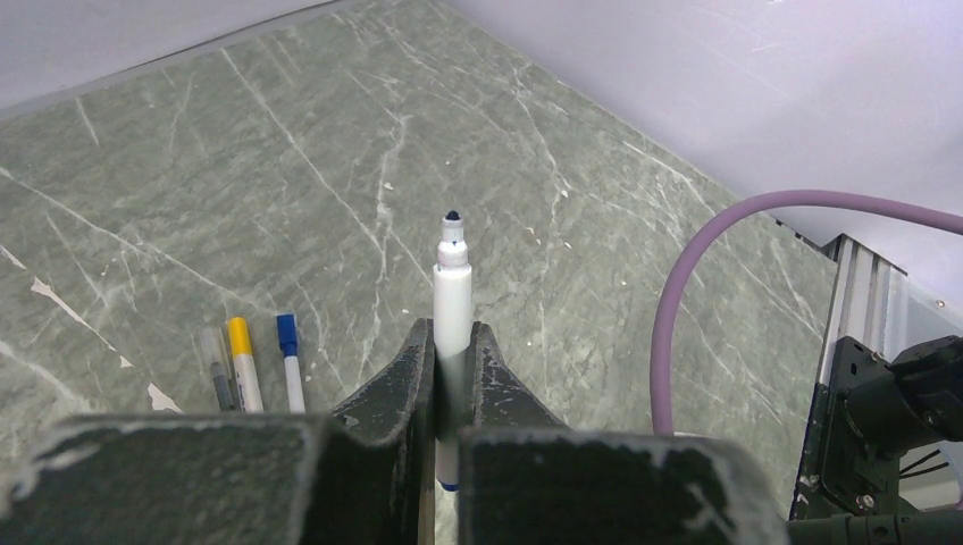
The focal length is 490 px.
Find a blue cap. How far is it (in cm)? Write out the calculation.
Position in the image: (285, 318)
Endpoints: (284, 315), (289, 356)
Apparent size = √((289 - 284)² + (356 - 315)²) = 41 px
Real size ≈ 3.0 cm
Distance = focal length × real size / apparent size = 490 × 3.0 / 41 = 35.9 cm
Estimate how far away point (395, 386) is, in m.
0.09
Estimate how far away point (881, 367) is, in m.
0.51
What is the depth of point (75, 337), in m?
0.32
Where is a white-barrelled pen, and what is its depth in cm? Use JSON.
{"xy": [452, 269], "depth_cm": 10.9}
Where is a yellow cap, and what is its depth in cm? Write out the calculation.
Position in the image: (239, 337)
Endpoints: (235, 317), (242, 354)
Apparent size = √((242 - 235)² + (354 - 317)²) = 38 px
Real size ≈ 2.8 cm
Distance = focal length × real size / apparent size = 490 × 2.8 / 38 = 36.1 cm
